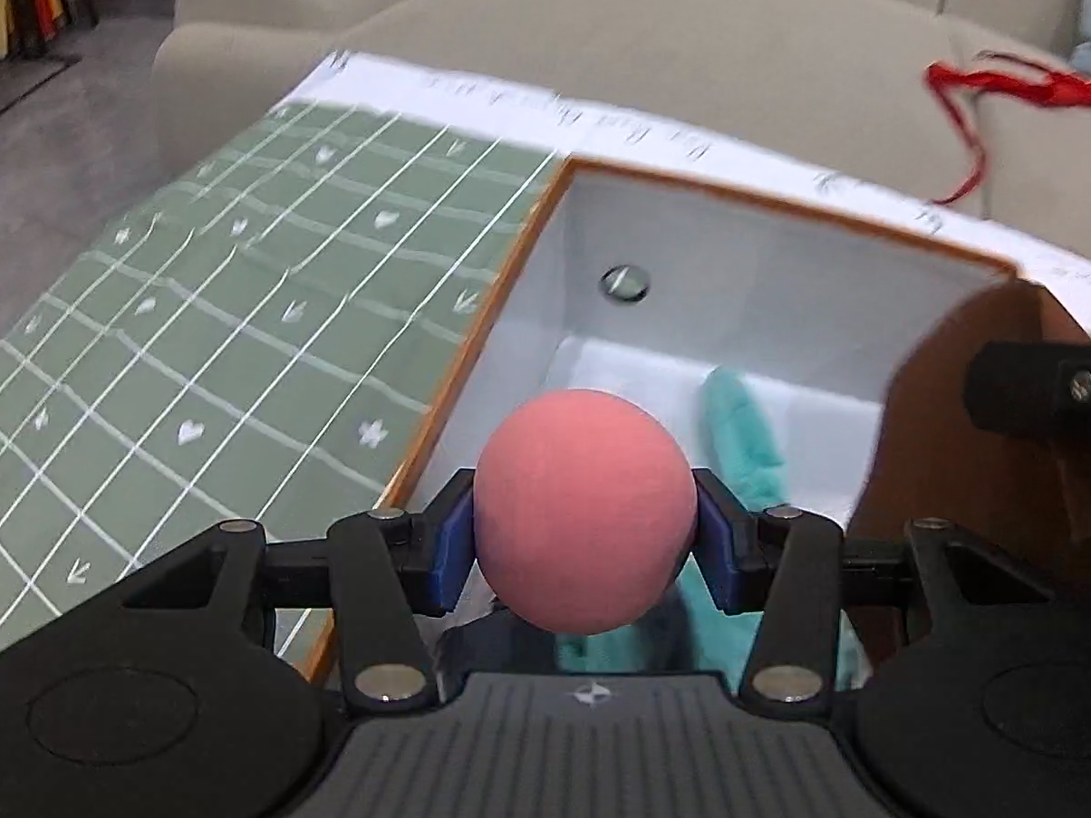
Judged by distance to the camera, the green grid cloth located at [253, 343] versus the coral ball located at [585, 495] is farther.
To reach the green grid cloth located at [253, 343], the coral ball located at [585, 495] would have to move horizontally in the image, toward the left.
Toward the coral ball located at [585, 495], the green grid cloth located at [253, 343] must move in the image in this vertical direction: down.
